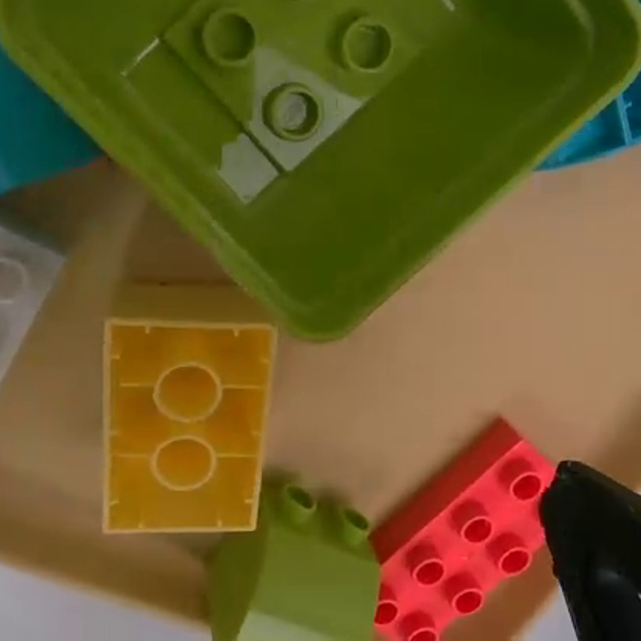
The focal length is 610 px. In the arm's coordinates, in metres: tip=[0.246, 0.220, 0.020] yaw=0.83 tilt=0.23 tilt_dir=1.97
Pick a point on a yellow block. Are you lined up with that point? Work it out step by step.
Yellow block: pixel (186, 426)
Going straight down, the gripper lands at: (239, 412)
Error right in the image ≈ -0.011 m
Error up in the image ≈ -0.003 m
Image right, in the arm's axes = (cos(yaw), sin(yaw)) = (cos(0.83), sin(0.83)) = (0.675, 0.738)
Image up, in the arm's axes = (-sin(yaw), cos(yaw)) = (-0.738, 0.675)
Move = error right × image right + error up × image up = -0.011 × (0.675, 0.738) + (-0.003) × (-0.738, 0.675) = (-0.005, -0.010) m
Target = tip + move = (0.246, 0.220) + (-0.005, -0.010) = (0.241, 0.210) m
Length of the move = √((-0.005)² + (-0.010)²) = 0.011 m
Lined up (within 0.02 m)? 0.011 < 0.02, so yes
